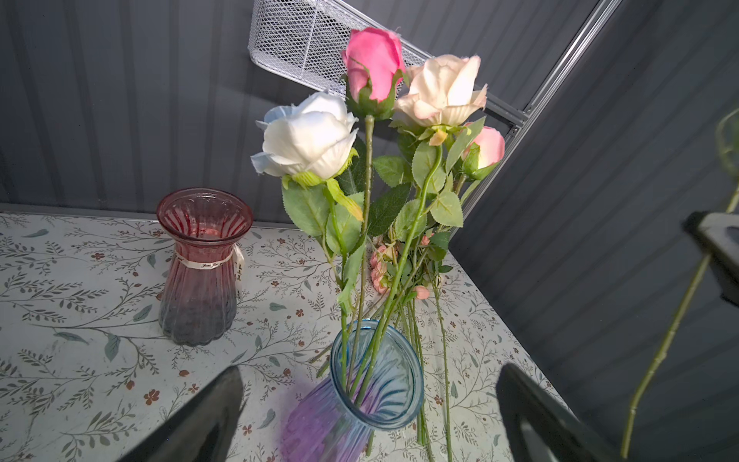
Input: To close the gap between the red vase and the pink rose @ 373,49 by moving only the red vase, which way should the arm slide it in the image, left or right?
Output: Right
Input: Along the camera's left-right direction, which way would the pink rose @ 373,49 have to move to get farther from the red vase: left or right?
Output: Right
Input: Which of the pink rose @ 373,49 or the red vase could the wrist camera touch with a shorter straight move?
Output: The pink rose
